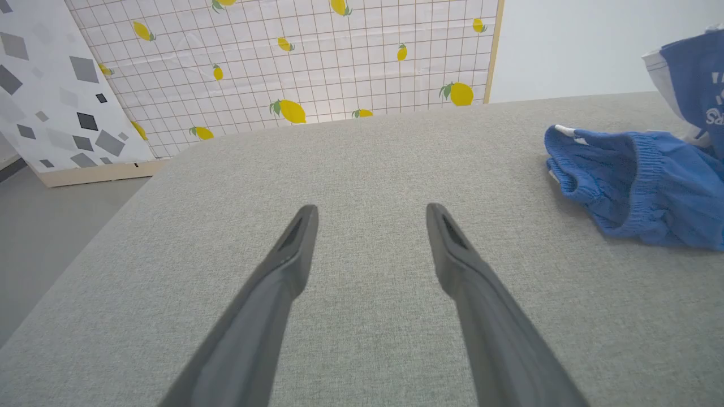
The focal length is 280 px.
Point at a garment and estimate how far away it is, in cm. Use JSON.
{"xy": [642, 178], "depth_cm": 18.9}
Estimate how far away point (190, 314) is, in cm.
21.0
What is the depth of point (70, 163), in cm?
105.2
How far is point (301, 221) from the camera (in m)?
0.098
